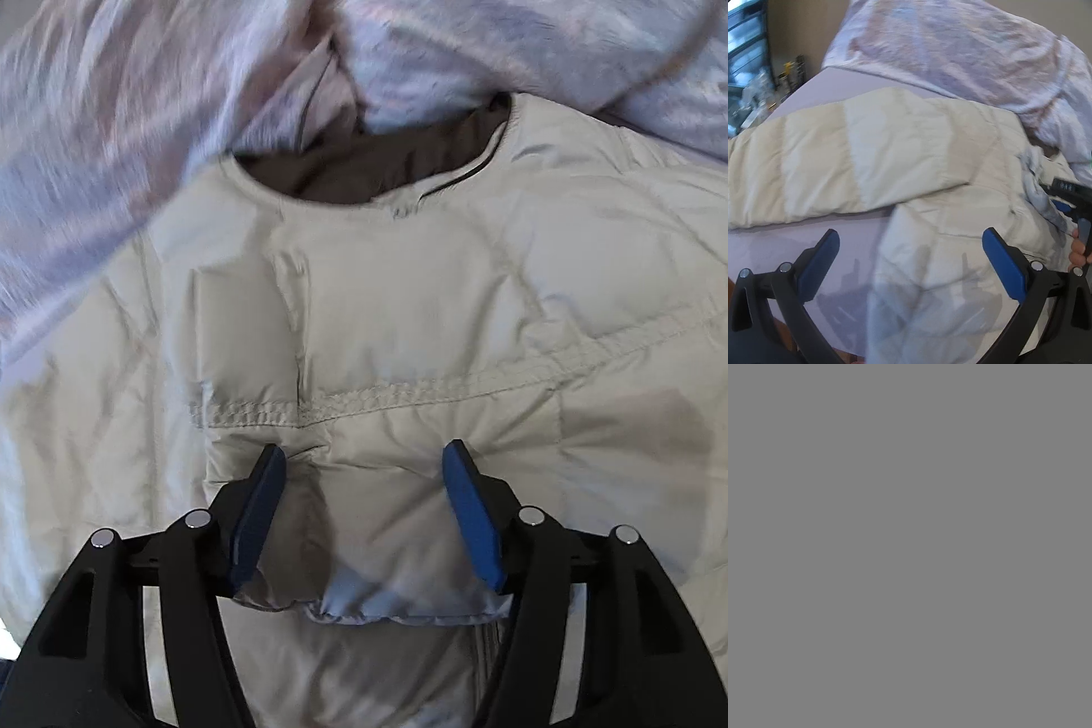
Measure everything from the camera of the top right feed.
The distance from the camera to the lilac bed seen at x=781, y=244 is 15.0 cm.
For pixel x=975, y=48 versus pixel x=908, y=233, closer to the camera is pixel x=908, y=233.
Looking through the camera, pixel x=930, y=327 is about 10.9 cm away.
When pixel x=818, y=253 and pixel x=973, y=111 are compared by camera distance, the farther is pixel x=973, y=111.
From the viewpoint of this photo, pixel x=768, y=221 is 14.5 cm away.
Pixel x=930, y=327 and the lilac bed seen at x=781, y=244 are 17.9 cm apart.
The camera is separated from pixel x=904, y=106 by 23.1 cm.
